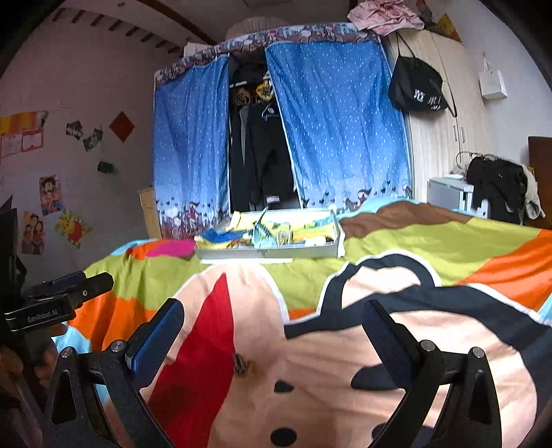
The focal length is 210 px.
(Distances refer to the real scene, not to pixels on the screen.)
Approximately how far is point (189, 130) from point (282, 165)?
64.4 cm

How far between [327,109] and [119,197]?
234.0cm

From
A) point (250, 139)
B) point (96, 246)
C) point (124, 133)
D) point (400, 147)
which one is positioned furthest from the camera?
point (124, 133)

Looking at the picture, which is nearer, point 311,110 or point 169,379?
point 169,379

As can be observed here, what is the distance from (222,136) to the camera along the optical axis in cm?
110.5

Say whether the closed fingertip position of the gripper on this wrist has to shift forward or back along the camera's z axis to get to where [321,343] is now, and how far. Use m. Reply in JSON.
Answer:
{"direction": "forward", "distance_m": 0.175}

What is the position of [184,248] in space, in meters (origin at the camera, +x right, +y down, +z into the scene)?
(-0.316, 0.031, 0.716)

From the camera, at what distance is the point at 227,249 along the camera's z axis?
48.1 cm

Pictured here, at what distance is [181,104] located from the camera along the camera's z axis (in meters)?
1.097

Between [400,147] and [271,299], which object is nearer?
[271,299]

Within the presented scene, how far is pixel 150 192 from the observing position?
1576 mm

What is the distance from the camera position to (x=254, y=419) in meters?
0.185

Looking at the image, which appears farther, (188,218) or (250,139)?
(188,218)

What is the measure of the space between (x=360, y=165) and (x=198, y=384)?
1.123m

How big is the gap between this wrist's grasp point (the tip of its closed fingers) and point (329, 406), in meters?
0.206

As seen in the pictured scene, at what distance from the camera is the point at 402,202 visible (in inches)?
23.37

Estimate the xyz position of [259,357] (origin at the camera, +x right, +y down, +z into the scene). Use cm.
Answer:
(-2.2, 19.6, 31.5)

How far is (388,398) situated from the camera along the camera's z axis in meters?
0.181

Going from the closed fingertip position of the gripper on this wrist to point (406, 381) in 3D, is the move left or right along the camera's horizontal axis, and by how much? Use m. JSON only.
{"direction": "right", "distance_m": 0.051}

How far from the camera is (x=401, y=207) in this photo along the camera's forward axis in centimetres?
57.5

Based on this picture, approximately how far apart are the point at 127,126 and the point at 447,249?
10.282 ft

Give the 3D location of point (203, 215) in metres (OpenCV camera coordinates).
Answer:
(-0.451, -0.156, 1.327)

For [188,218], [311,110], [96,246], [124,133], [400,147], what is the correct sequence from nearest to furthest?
1. [400,147]
2. [311,110]
3. [188,218]
4. [96,246]
5. [124,133]

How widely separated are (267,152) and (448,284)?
108.1 centimetres

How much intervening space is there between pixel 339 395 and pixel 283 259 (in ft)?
1.013

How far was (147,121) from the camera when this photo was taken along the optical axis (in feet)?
7.403

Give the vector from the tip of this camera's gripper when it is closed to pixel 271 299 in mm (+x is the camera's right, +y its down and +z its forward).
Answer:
(-3, 78, 266)
